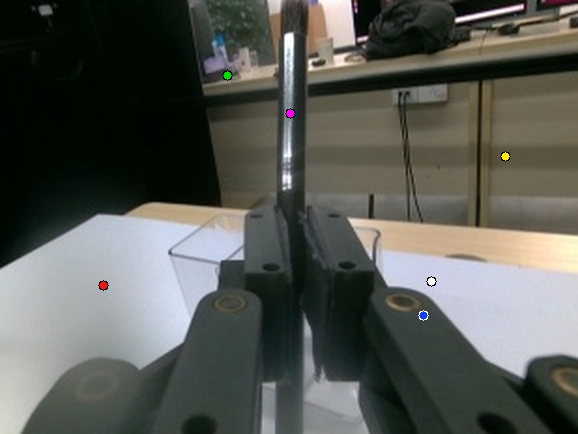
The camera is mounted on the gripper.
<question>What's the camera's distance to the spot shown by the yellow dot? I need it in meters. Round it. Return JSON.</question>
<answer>{"result_m": 1.38}</answer>
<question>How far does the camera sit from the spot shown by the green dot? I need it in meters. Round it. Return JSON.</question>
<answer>{"result_m": 1.90}</answer>
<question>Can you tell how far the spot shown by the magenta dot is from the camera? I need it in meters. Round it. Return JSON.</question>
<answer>{"result_m": 0.11}</answer>
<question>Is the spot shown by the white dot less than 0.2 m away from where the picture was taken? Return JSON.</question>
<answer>{"result": false}</answer>
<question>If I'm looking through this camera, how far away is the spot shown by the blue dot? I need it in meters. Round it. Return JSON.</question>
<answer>{"result_m": 0.07}</answer>
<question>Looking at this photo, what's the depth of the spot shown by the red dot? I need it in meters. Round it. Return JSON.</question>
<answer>{"result_m": 0.44}</answer>
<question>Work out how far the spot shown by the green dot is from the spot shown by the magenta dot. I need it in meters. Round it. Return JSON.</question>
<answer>{"result_m": 1.93}</answer>
